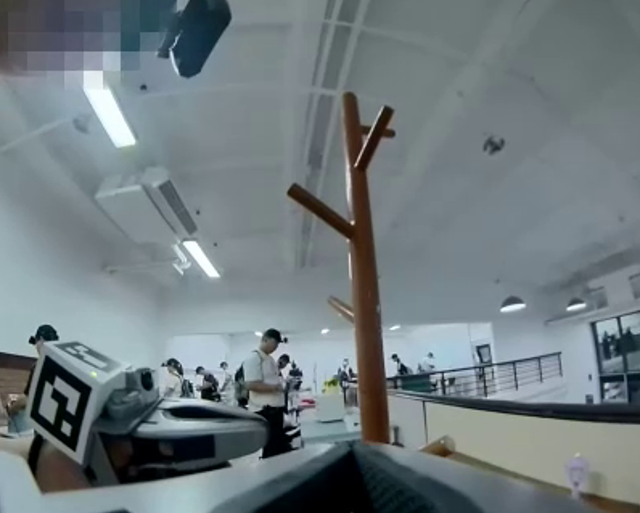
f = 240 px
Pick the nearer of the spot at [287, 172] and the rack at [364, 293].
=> the rack at [364, 293]
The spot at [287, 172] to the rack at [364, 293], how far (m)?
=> 2.81 m
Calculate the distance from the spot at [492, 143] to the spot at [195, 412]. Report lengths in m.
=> 2.50 m
